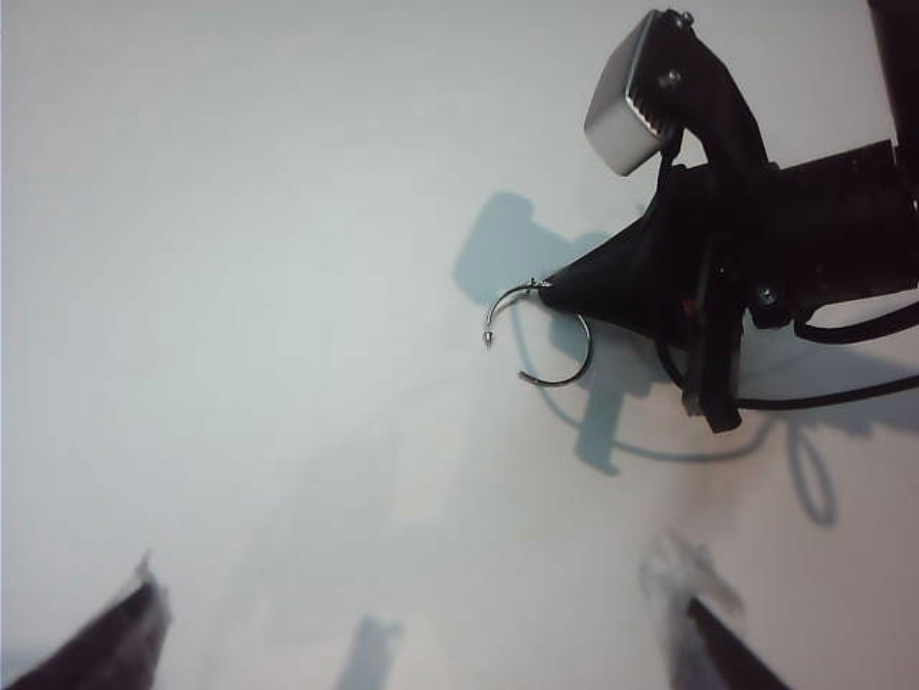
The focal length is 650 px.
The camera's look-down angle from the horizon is 55°.
